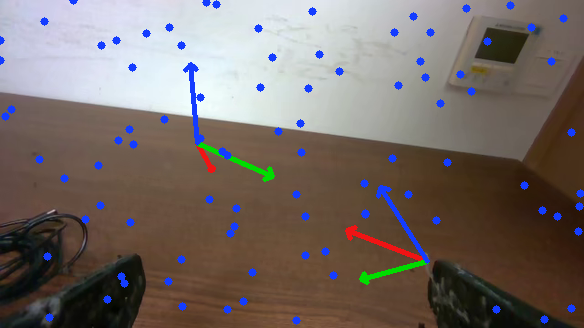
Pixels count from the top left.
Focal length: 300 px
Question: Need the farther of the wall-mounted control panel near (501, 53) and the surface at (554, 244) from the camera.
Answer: wall-mounted control panel near (501, 53)

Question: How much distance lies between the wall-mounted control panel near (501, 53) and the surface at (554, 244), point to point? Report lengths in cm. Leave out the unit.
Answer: 34.0

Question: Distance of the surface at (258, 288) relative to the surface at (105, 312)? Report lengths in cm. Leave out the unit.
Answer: 22.3

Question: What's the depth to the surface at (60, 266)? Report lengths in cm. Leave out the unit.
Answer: 27.2

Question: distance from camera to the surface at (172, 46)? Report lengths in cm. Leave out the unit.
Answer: 55.1

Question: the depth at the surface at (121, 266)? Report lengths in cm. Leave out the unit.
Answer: 8.3

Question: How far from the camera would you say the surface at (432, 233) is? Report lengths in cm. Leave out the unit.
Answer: 39.0

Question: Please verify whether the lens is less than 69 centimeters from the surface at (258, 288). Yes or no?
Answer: yes

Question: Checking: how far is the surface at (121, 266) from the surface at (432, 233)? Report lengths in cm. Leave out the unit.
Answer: 39.3

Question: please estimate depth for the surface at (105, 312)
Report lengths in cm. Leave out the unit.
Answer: 7.5

